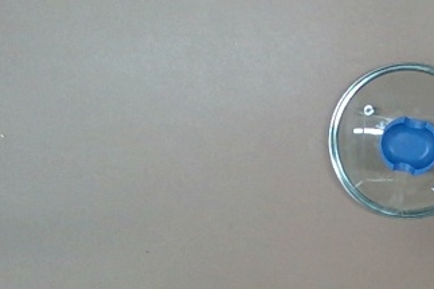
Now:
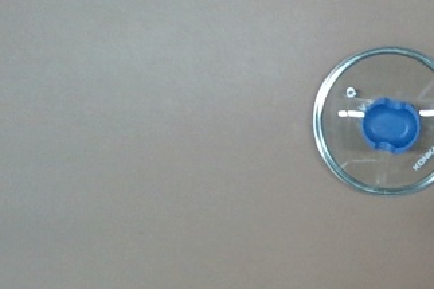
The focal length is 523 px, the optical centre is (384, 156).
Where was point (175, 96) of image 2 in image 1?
[186, 110]
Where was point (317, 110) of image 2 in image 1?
[333, 128]
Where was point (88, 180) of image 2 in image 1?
[94, 196]
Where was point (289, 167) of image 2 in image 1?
[302, 186]
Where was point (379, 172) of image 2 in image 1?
[395, 193]
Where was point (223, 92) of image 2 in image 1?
[236, 107]
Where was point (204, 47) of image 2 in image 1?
[217, 61]
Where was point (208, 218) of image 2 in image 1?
[218, 237]
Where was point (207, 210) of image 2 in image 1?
[217, 229]
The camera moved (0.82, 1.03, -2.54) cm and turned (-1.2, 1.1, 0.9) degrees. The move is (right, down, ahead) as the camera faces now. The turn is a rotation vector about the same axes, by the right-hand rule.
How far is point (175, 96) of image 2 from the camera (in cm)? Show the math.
In image 1: (186, 110)
Lens distortion: small
Corrected for the turn = (186, 110) rotated by (1.2, -1.1, -0.9) degrees = (173, 102)
Disparity in y = 102 - 96 = 6 px, too small to triangulate
Depth ≈ 59.9 cm
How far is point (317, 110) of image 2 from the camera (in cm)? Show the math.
In image 1: (333, 128)
Lens distortion: small
Corrected for the turn = (333, 128) rotated by (1.2, -1.1, -0.9) degrees = (322, 118)
Disparity in y = 118 - 110 = 8 px, too small to triangulate
Depth ≈ 60.2 cm
